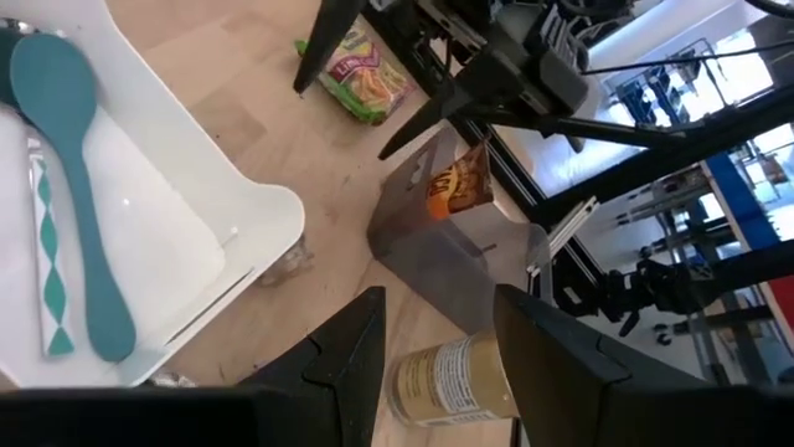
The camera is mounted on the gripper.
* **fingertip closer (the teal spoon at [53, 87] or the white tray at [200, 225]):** white tray
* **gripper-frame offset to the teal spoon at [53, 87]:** left: 7.8 inches, then up: 2.1 inches, then forward: 5.1 inches
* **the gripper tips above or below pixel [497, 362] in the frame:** above
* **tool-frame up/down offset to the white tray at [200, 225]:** down: 1.2 inches
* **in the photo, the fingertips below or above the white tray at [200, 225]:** below
